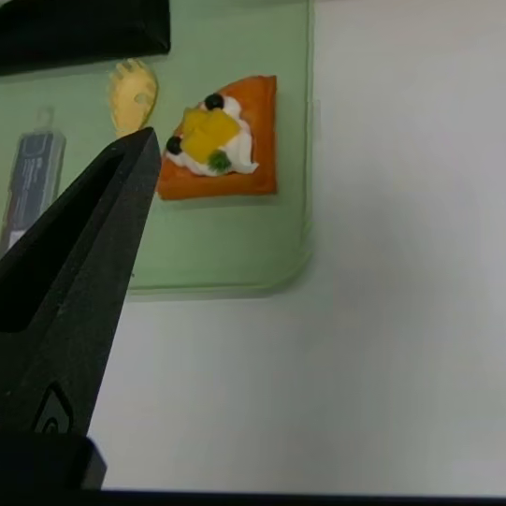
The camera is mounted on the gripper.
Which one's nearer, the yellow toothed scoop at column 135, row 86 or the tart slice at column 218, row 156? the tart slice
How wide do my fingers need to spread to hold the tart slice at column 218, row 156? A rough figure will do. approx. 7 centimetres
